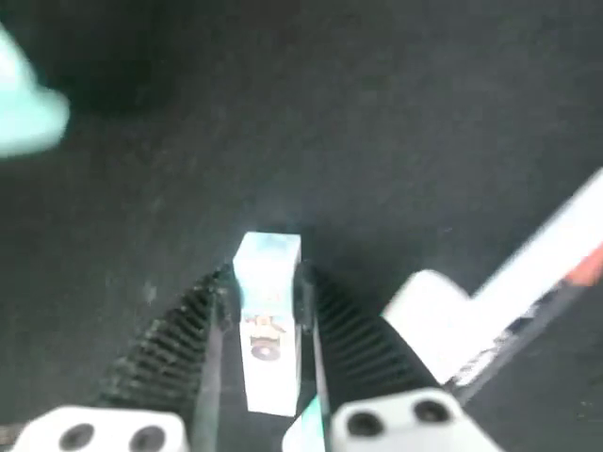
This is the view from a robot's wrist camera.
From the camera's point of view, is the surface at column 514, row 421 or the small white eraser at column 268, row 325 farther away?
It's the surface at column 514, row 421.
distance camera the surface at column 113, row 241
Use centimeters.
It's 12.8 centimeters away.
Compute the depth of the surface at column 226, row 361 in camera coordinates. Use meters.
Looks like 0.148 meters.
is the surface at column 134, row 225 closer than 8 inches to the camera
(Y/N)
Y
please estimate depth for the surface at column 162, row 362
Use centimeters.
Around 9.0 centimeters.
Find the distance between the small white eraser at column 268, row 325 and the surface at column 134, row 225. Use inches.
I get 1.9 inches.
